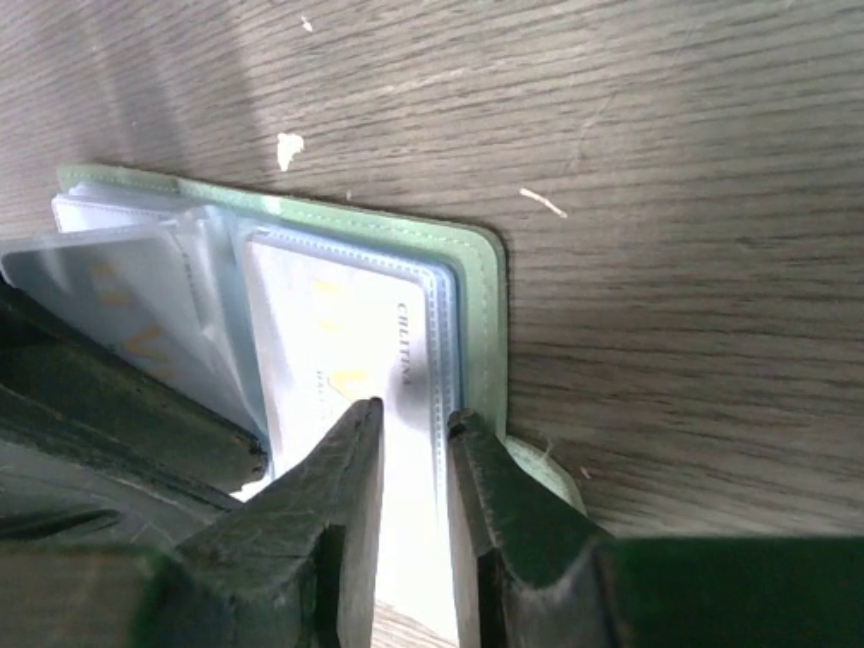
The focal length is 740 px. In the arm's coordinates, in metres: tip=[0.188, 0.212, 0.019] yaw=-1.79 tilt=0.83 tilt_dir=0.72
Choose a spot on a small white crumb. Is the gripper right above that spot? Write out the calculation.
Small white crumb: pixel (288, 141)
Going straight down, the gripper lands at: (423, 418)
Gap right in the image ≈ -0.043 m
Gap up in the image ≈ 0.051 m
Image right, in the arm's axes = (cos(yaw), sin(yaw)) = (cos(-1.79), sin(-1.79)) = (-0.217, -0.976)
Image up, in the arm's axes = (-sin(yaw), cos(yaw)) = (0.976, -0.217)
Move = gap right * image right + gap up * image up = -0.043 * (-0.217, -0.976) + 0.051 * (0.976, -0.217) = (0.059, 0.031) m
Goal = tip + move = (0.188, 0.212) + (0.059, 0.031) = (0.247, 0.243) m
Distance to move = sqrt(0.059^2 + 0.031^2) = 0.067 m
Lined up (within 0.02 m)? 0.067 >= 0.02, so no
